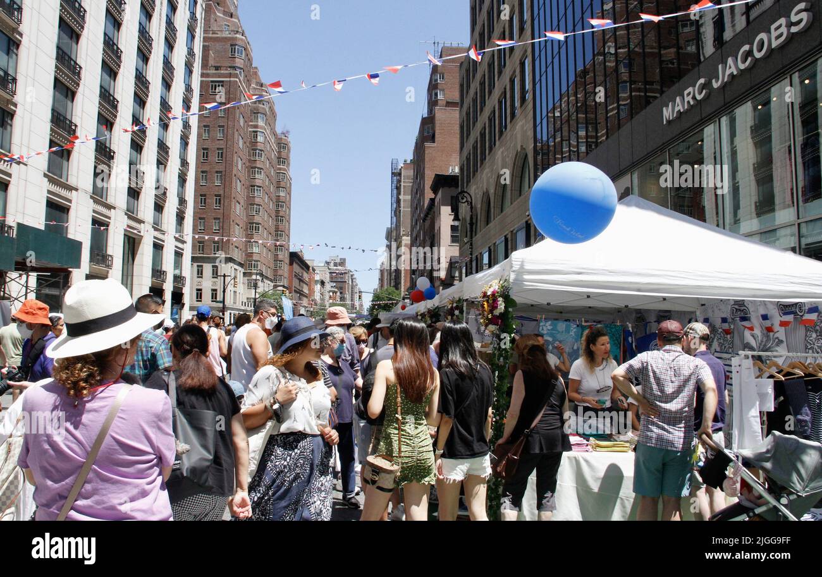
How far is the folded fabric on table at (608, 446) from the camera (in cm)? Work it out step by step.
Edge pixels: (589, 444), (632, 448)
Real size ≈ 42.8 cm
Size in the image = √((632 - 589)² + (448 - 444)²) = 43 px
Focal length ≈ 530 px
Distance = focal length × real size / size in the image = 530 × 42.8 / 43 = 527.5 cm
